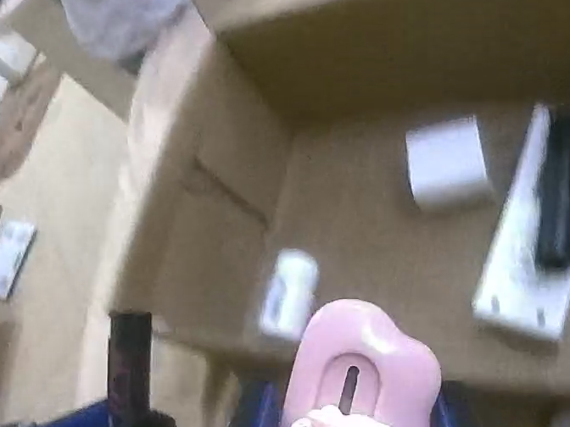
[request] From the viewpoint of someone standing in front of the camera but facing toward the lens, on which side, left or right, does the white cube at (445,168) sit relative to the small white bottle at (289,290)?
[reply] left
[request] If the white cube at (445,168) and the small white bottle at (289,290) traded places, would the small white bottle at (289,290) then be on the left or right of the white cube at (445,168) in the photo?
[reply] right
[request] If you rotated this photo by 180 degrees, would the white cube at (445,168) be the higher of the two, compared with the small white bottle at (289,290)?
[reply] no
